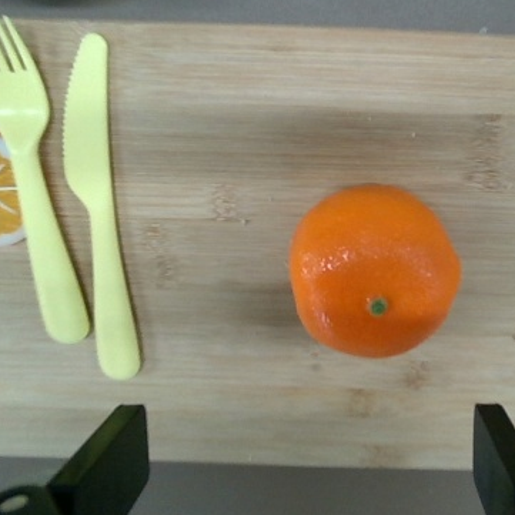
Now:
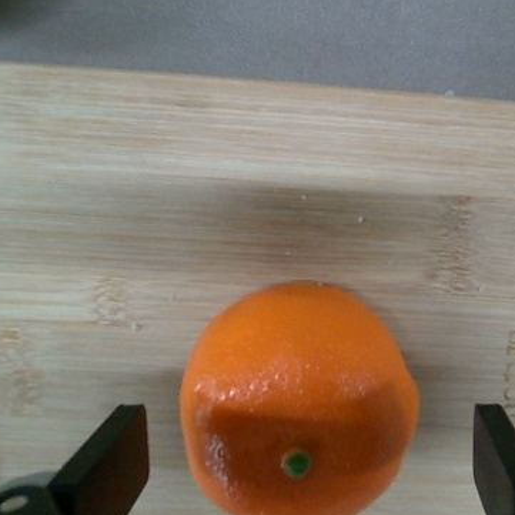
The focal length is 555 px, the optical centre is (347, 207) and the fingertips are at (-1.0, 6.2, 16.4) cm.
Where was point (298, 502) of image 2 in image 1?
[378, 334]
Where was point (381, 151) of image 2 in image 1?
[429, 81]
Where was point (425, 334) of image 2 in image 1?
[464, 223]
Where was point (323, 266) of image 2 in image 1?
[385, 171]
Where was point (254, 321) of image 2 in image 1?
[341, 211]
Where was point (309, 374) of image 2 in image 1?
[384, 246]
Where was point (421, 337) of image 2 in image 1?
[461, 225]
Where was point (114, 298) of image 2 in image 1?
[227, 201]
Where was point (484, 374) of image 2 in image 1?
[510, 253]
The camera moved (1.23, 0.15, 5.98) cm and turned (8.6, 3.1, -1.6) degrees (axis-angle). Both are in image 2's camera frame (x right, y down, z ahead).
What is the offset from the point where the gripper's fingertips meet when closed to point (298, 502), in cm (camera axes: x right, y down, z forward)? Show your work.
In image 1: (378, 334)
Lens distortion: small
With the camera's turn undone = (378, 334) rotated by (-8.6, -3.1, 1.6) degrees = (344, 426)
Parallax in y = 426 - 502 = -76 px
Pixels from centre = 426 - 207 = 219 px
Depth = (focal length · move down - pixels from centre · move ahead) / parallax = (555 · 0.15 - 219 · 5.98) / (-76) = (83.25 - 1309.62) / (-76) = -1226.37 / (-76) = 16.1 cm
Right of the camera = (x - centre x) · depth / focal length = (298 - 347) · 16.1 / 555 = -1.4 cm
Down from the camera = (y - centre y) · depth / focal length = (502 - 207) · 16.1 / 555 = 8.6 cm
From the fingertips = (right, down, depth) - fingertips = (-1.4, 8.6, 16.1) - (-1.0, 6.2, 16.4) = (-0.4, 2.4, -0.3) cm
If I closed now, would that point be between the fingertips? no
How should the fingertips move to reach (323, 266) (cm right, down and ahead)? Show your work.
In image 1: (385, 171)
Lens distortion: small
With the camera's turn undone = (385, 171) rotated by (-8.6, -3.1, 1.6) degrees = (355, 255)
Parallax in x = 355 - 323 = 32 px
Pixels from centre = 355 - 347 = 8 px
Depth = (focal length · move right - pixels from centre · move ahead) / parallax = (555 · 1.23 - 8 · 5.98) / 32 = (682.65 - 47.84) / 32 = 634.81 / 32 = 19.8 cm
Right of the camera = (x - centre x) · depth / focal length = (323 - 347) · 19.8 / 555 = -0.9 cm
Down from the camera = (y - centre y) · depth / focal length = (266 - 207) · 19.8 / 555 = 2.1 cm
From the fingertips = (right, down, depth) - fingertips = (-0.9, 2.1, 19.8) - (-1.0, 6.2, 16.4) = (0.1, -4.1, 3.4) cm
If I closed now, would that point be between the fingertips? no
